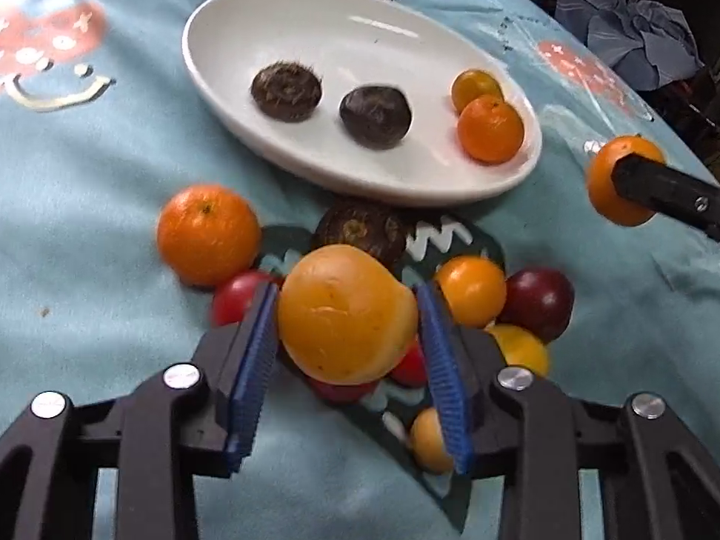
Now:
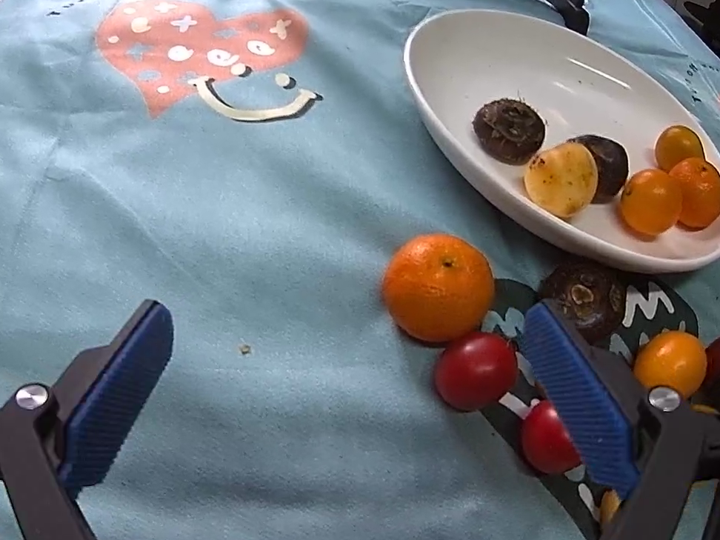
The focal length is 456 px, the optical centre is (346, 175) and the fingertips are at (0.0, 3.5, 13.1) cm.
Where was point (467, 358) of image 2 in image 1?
[236, 296]
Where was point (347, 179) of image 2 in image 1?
[130, 149]
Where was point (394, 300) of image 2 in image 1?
[165, 249]
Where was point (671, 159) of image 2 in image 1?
[465, 100]
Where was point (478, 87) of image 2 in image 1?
[265, 55]
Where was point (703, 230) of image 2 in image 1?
[503, 163]
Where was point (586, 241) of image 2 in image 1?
[362, 183]
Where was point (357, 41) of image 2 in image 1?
[152, 25]
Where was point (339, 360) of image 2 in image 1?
[126, 313]
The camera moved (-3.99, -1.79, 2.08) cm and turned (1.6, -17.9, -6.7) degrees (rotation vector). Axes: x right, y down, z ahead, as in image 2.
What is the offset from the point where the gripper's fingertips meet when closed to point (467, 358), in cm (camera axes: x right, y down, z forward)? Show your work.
In image 1: (236, 296)
Lens distortion: too large to triangulate
Depth by eye ≈ 15.1 cm
Right of the camera ≈ 4.4 cm
Down from the camera ≈ 6.6 cm
From the fingertips = (right, down, depth) - fingertips = (4.4, 6.6, 15.1) - (0.0, 3.5, 13.1) = (4.4, 3.1, 2.0) cm
Would closing now pinch that exact spot? no
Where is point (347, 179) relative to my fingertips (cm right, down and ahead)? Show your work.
In image 1: (130, 149)
Lens distortion: too large to triangulate
Depth by eye ≈ 23.2 cm
Right of the camera = (x - centre x) * depth / focal length = (347 - 346) * 23.2 / 456 = 0.1 cm
Down from the camera = (y - centre y) * depth / focal length = (179 - 175) * 23.2 / 456 = 0.2 cm
From the fingertips = (right, down, depth) - fingertips = (0.1, 0.2, 23.2) - (0.0, 3.5, 13.1) = (0.1, -3.3, 10.1) cm
Would closing now pinch that exact spot? no
